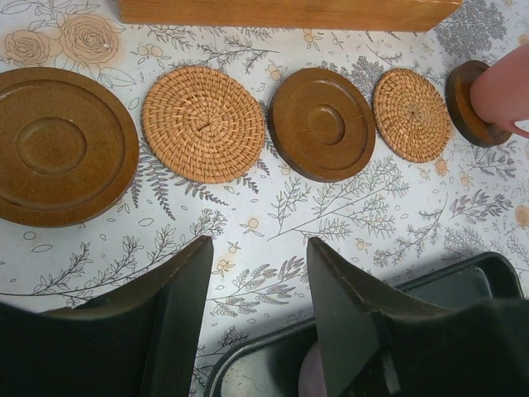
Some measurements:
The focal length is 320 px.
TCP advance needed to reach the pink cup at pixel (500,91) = 231 mm.
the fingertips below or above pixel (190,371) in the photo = Above.
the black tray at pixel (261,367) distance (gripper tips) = 145 mm.
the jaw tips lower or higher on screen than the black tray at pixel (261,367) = Higher.
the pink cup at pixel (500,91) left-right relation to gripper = Right.
